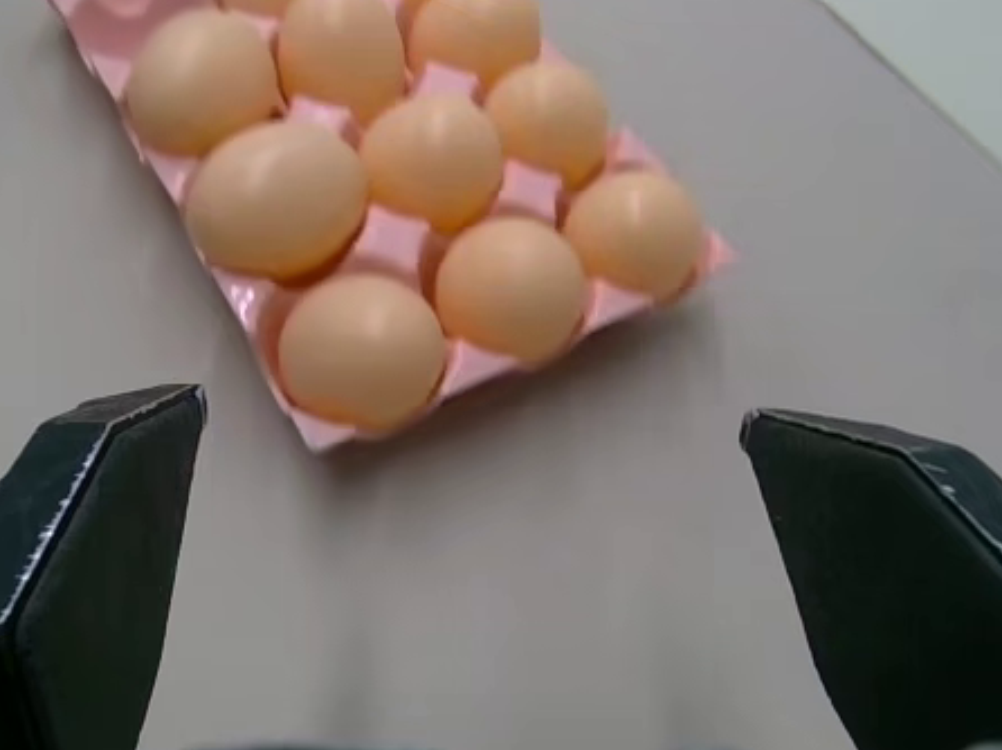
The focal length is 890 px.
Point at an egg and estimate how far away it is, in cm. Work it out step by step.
Pixel: (275, 203)
Opposite edges: (197, 241), (357, 161)
Apparent size = sqrt((357 - 197)^2 + (241 - 161)^2) = 179 px
True size: about 4.7 cm
Distance from the camera = focal length * true size / apparent size = 890 * 4.7 / 179 = 23.4 cm
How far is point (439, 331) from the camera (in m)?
0.22
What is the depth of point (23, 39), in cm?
31.8
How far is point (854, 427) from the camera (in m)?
0.09
